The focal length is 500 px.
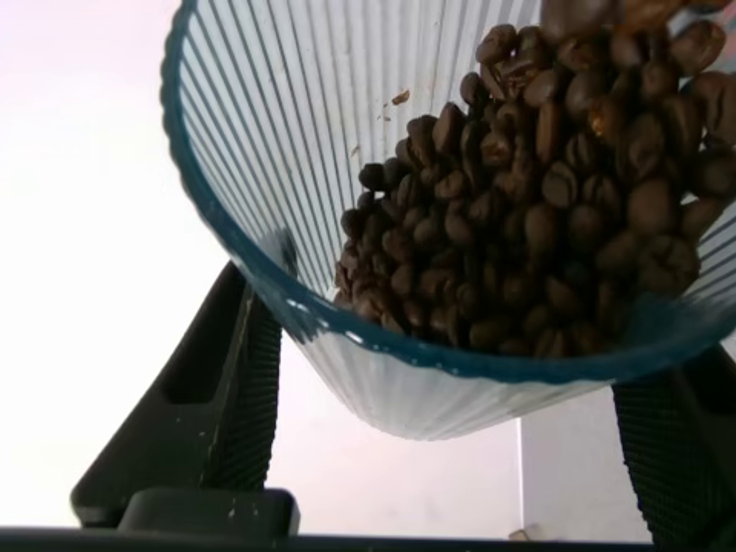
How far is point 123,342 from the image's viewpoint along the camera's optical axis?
18.52 inches

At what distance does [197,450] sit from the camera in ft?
0.237

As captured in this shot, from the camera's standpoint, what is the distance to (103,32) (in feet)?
1.157

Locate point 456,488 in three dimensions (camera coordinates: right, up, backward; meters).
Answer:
(0.151, -0.362, -0.837)

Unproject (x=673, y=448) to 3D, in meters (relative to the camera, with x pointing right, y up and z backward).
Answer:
(0.053, -0.030, -0.082)

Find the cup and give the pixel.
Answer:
[298,138]

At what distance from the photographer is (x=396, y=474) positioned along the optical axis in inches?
30.60

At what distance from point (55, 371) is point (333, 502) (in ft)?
1.550

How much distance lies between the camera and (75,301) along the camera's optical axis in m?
0.443

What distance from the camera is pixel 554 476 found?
676 millimetres

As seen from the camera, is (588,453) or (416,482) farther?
(416,482)

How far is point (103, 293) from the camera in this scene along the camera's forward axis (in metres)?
0.443

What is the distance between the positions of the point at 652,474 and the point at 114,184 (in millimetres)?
416

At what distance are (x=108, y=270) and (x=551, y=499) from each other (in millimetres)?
670

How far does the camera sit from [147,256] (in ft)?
1.426

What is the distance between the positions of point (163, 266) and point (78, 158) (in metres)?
0.106

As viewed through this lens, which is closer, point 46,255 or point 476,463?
point 46,255

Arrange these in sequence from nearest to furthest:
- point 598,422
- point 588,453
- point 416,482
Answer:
point 598,422, point 588,453, point 416,482
